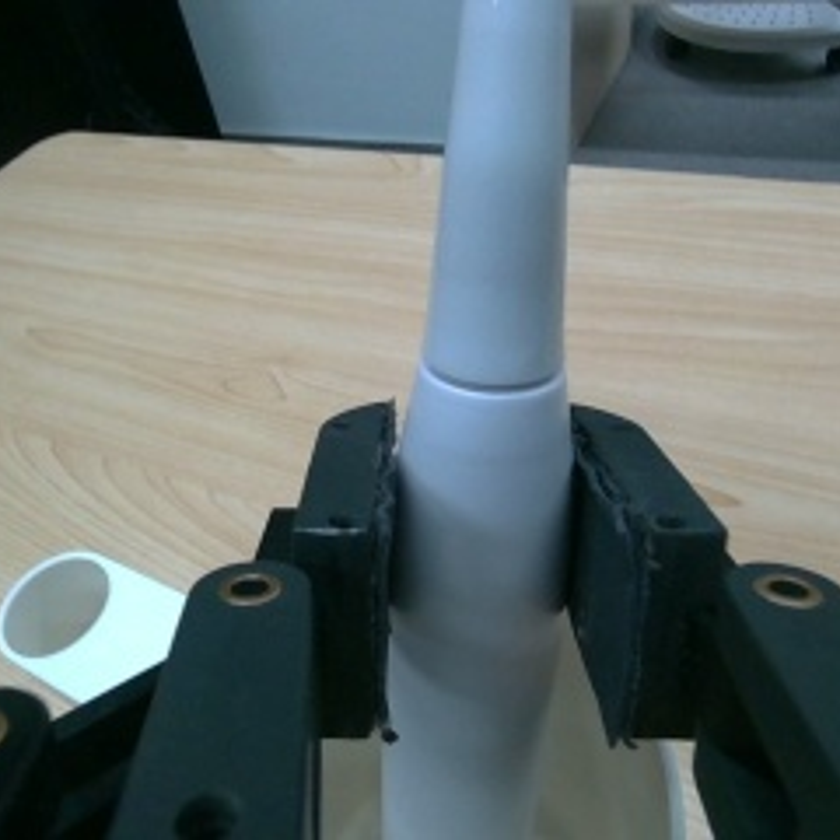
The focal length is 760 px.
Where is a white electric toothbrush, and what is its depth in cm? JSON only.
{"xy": [488, 446], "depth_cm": 8.4}
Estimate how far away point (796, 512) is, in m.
0.23
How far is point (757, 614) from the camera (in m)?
0.07
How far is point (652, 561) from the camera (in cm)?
7.2
